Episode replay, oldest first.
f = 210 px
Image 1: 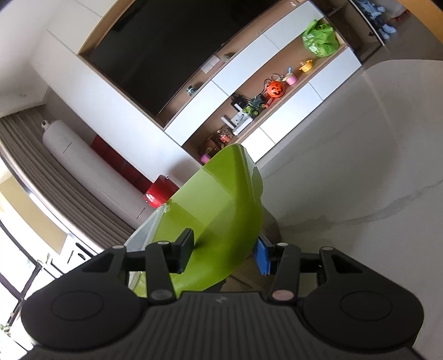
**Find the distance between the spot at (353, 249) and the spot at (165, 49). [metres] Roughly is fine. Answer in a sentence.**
The spot at (165, 49) lies at a distance from the spot at (353, 249) of about 2.1 m.

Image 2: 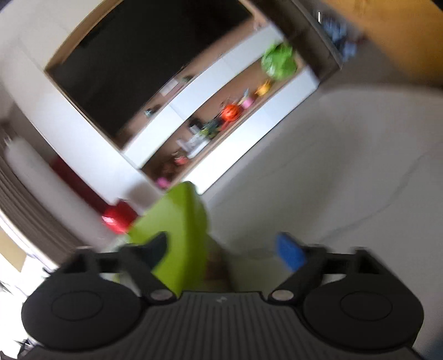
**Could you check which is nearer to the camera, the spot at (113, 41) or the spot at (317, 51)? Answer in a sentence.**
Checking the spot at (113, 41) against the spot at (317, 51), the one with less depth is the spot at (113, 41).

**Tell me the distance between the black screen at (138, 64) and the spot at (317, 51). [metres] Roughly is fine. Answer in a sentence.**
The black screen at (138, 64) and the spot at (317, 51) sit about 1.9 m from each other.

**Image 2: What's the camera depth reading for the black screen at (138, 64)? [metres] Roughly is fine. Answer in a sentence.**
The black screen at (138, 64) lies at roughly 1.6 m from the camera.

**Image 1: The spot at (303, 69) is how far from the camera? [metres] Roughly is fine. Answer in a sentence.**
From where the picture was taken, the spot at (303, 69) is about 1.7 m away.

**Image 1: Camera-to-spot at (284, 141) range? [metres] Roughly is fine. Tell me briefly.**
The spot at (284, 141) sits 1.8 m from the camera.

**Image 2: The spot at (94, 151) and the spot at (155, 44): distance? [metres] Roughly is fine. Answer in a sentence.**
distance from the spot at (94, 151) to the spot at (155, 44) is roughly 1.2 m

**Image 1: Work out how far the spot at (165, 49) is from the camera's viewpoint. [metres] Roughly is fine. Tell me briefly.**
The spot at (165, 49) is at a depth of 1.6 m.

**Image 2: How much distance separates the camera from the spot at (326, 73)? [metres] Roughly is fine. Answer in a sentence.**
The distance from the camera to the spot at (326, 73) comes out to 1.8 m.

